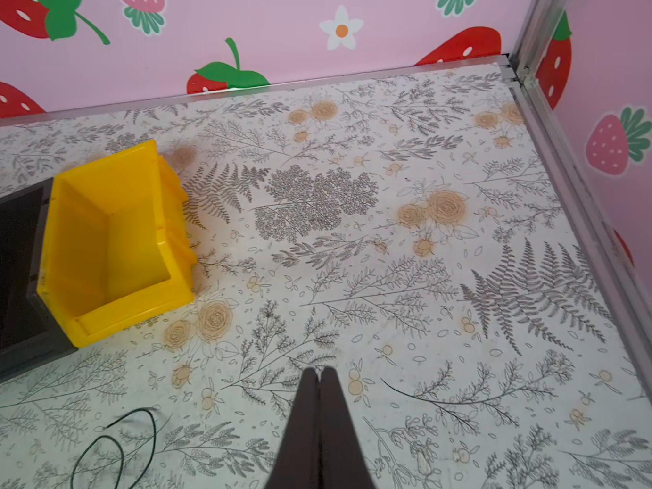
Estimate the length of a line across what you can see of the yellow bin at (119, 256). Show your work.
Actual size ≈ 18.6 cm
Opposite edges: (80, 166), (144, 320)
Size in pixels = sqrt((144 - 80)^2 + (320 - 166)^2) = 167 px
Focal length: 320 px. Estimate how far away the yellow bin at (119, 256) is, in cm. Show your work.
Distance = focal length * actual size / size in pixels = 320 * 18.6 / 167 = 35.6 cm
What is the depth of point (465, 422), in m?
0.260
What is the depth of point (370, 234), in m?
0.358
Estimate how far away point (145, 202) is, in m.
0.425
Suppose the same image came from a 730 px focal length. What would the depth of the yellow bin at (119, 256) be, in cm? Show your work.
Distance = focal length * actual size / size in pixels = 730 * 18.6 / 167 = 81.3 cm
